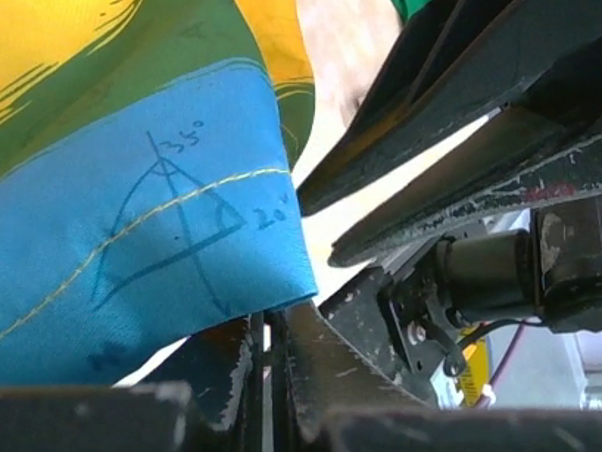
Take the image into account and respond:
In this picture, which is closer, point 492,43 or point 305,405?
point 305,405

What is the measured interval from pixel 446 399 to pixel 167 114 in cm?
39.2

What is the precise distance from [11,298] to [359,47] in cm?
38.7

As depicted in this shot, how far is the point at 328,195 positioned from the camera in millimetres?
164

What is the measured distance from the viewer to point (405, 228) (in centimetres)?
17.1

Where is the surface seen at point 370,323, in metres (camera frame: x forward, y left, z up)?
(0.392, -0.041, -0.059)

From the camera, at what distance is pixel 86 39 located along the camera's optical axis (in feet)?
0.512

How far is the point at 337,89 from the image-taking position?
41.0 centimetres

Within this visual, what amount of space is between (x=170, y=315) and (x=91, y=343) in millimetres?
13

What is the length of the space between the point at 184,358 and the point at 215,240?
0.79 inches

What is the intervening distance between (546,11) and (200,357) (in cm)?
9.5

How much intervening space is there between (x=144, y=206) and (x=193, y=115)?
19 mm

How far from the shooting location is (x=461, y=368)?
47.4 centimetres

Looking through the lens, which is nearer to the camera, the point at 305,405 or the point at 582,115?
the point at 305,405

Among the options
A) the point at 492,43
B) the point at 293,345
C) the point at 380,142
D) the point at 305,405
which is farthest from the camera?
the point at 380,142

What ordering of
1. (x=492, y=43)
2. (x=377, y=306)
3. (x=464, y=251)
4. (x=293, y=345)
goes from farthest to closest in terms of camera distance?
1. (x=464, y=251)
2. (x=377, y=306)
3. (x=492, y=43)
4. (x=293, y=345)

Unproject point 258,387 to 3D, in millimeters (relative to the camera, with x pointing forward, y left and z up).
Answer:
(83, 6, -21)

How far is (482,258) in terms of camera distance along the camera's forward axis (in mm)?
443

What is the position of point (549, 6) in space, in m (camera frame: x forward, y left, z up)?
(0.126, -0.049, 0.043)

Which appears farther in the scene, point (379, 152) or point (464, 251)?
point (464, 251)

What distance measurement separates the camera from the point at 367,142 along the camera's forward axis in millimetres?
162

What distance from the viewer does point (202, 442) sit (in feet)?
0.130

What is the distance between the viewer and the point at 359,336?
0.379 meters
